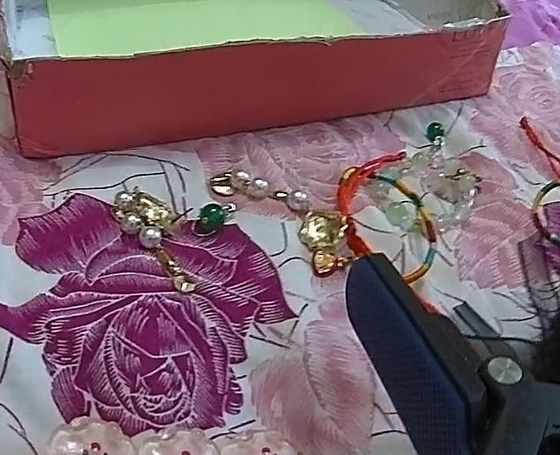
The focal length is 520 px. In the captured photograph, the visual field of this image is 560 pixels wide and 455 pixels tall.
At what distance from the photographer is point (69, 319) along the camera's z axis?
14.2 cm

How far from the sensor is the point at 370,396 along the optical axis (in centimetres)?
14.9

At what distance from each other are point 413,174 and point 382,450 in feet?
0.412

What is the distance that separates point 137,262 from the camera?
0.539ft

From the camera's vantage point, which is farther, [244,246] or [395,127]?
[395,127]

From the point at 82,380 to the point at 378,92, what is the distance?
0.618 ft

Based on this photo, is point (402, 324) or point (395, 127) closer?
point (402, 324)

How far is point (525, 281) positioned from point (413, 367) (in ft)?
0.416

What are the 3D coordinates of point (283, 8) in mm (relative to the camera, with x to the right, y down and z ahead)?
(7, -144, 324)

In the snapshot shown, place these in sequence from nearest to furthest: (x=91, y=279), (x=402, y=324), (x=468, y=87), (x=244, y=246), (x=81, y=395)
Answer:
1. (x=402, y=324)
2. (x=81, y=395)
3. (x=91, y=279)
4. (x=244, y=246)
5. (x=468, y=87)

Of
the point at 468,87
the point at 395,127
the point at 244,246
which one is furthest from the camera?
the point at 468,87

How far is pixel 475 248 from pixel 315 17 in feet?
0.654

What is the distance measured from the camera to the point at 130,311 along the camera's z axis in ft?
0.493

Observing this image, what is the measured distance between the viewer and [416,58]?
24.0 centimetres

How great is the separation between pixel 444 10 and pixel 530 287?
21.3cm

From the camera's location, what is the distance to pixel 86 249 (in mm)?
161

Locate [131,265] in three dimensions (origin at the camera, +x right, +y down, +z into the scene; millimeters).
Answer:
(-48, 13, 162)

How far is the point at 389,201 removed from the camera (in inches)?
8.25

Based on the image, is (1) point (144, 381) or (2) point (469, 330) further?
(2) point (469, 330)

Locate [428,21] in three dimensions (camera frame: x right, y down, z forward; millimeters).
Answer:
(113, -137, 336)

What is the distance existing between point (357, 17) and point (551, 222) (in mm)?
198

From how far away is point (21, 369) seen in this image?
12.7cm

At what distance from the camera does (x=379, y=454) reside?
137 mm
